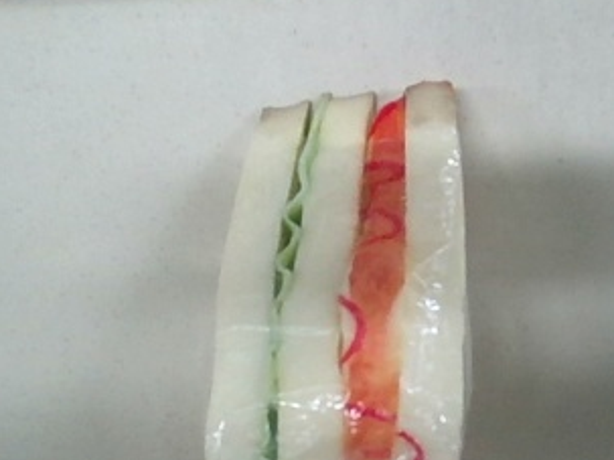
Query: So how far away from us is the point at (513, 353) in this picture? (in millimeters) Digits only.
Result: 199
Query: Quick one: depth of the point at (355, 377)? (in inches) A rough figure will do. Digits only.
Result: 6
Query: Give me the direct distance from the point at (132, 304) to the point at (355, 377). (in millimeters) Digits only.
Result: 88
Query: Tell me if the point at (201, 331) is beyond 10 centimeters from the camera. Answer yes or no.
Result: yes
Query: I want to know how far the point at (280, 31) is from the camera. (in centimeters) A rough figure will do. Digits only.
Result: 19
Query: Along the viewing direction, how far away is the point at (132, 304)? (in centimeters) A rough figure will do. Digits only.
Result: 21
